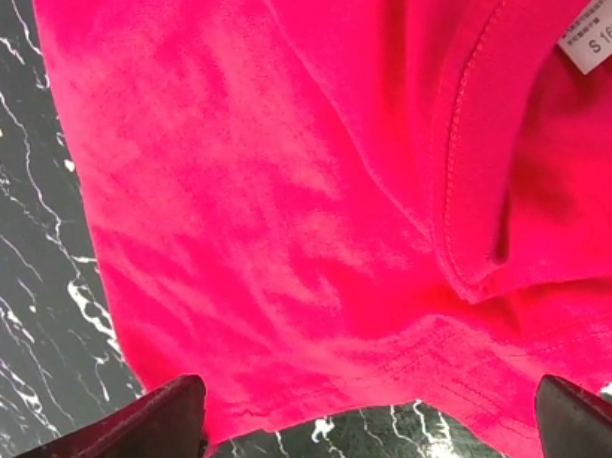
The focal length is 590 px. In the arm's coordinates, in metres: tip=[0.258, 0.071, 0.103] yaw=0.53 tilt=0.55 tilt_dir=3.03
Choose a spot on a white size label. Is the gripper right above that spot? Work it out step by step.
White size label: at (611, 15)
Going straight down, the gripper lands at: (448, 286)
Gap right in the picture ≈ 0.036 m
Gap up in the picture ≈ 0.082 m
Picture right, in the arm's axes = (cos(yaw), sin(yaw)) = (cos(0.53), sin(0.53)) = (0.863, 0.506)
Picture up, in the arm's axes = (-sin(yaw), cos(yaw)) = (-0.506, 0.863)
Move = gap right · picture right + gap up · picture up = 0.036 · (0.863, 0.506) + 0.082 · (-0.506, 0.863) = (-0.010, 0.089) m
Target = tip + move = (0.258, 0.071) + (-0.010, 0.089) = (0.248, 0.160) m
Distance to move = √((-0.010)² + 0.089²) = 0.090 m
Lined up (within 0.02 m)? 0.090 ≥ 0.02, so no
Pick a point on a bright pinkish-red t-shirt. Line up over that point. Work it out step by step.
Bright pinkish-red t-shirt: at (338, 173)
Going straight down, the gripper lands at: (448, 286)
Gap right in the picture ≈ -0.048 m
Gap up in the picture ≈ 0.028 m
Picture right, in the arm's axes = (cos(yaw), sin(yaw)) = (cos(0.53), sin(0.53)) = (0.863, 0.506)
Picture up, in the arm's axes = (-sin(yaw), cos(yaw)) = (-0.506, 0.863)
Move = gap right · picture right + gap up · picture up = -0.048 · (0.863, 0.506) + 0.028 · (-0.506, 0.863) = (-0.056, 0.000) m
Target = tip + move = (0.258, 0.071) + (-0.056, 0.000) = (0.202, 0.071) m
Distance to move = √((-0.056)² + 0.000²) = 0.056 m
Lined up to begin with (within 0.02 m)? 0.056 ≥ 0.02, so no
